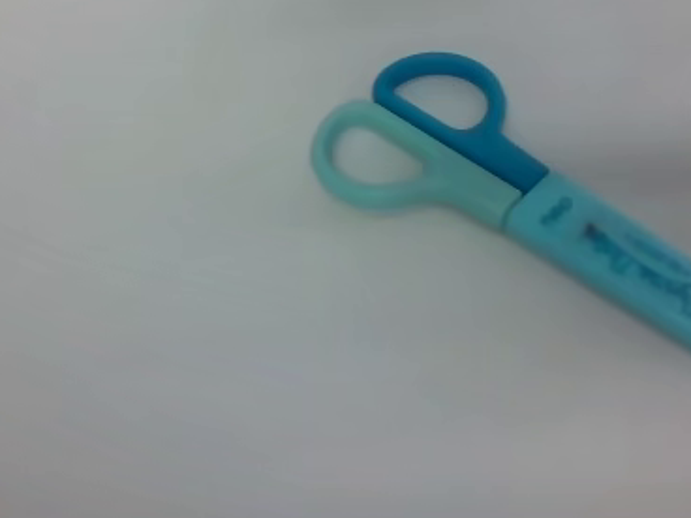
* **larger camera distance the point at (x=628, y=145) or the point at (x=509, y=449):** point at (x=628, y=145)
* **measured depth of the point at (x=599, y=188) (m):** 0.264
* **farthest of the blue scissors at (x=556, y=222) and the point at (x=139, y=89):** point at (x=139, y=89)
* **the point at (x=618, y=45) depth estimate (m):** 0.289
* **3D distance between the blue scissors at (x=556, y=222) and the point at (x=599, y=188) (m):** 0.020
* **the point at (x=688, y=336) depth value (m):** 0.234
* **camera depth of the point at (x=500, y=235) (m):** 0.260
